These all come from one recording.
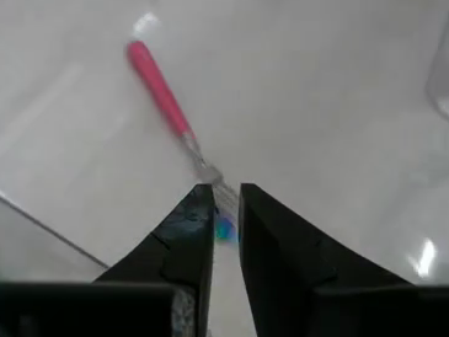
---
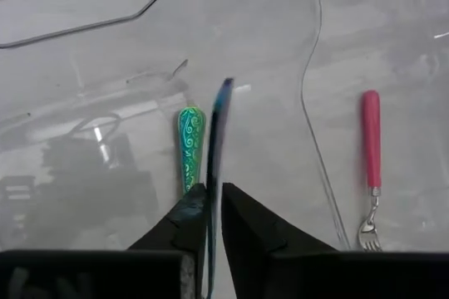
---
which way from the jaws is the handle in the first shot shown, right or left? left
